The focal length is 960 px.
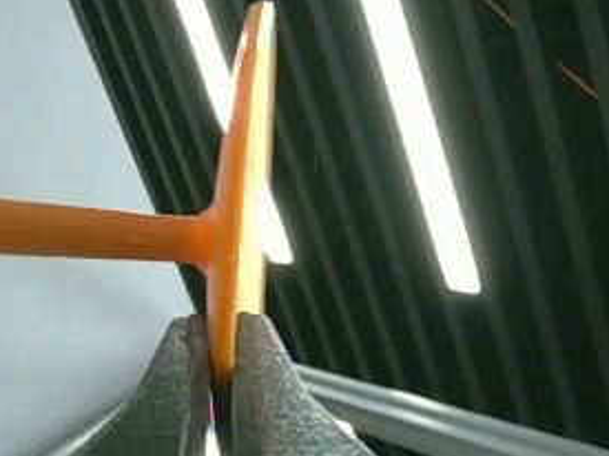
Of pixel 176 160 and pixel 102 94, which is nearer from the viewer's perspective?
pixel 102 94

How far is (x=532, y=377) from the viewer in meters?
2.404

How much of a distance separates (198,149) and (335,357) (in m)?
0.777

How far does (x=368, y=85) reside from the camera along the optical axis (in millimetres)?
2356

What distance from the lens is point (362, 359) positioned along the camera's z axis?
2.908m

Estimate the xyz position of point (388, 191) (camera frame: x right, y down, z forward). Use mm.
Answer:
(211, -95, 2480)

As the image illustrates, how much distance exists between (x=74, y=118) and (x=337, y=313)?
201.1cm

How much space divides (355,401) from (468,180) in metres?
1.501

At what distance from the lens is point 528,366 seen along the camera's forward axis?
7.893 feet

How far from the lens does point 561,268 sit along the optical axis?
7.195 feet

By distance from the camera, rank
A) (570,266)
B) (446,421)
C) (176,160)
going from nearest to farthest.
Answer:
1. (446,421)
2. (570,266)
3. (176,160)

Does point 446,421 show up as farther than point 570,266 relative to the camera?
No

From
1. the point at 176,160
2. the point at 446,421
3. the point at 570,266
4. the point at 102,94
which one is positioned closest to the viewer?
the point at 446,421

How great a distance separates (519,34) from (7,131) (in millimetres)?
1292

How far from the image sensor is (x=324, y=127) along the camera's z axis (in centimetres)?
254.1

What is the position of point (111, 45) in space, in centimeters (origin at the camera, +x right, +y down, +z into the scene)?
(-62.3, -58.8, 303.3)

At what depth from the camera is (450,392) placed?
8.754ft

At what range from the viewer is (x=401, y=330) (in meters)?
2.708

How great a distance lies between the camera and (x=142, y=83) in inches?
118.88

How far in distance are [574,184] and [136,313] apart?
4.152ft

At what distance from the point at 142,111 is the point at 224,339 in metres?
3.018

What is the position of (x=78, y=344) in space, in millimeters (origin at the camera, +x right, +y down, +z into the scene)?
(-230, 118, 960)
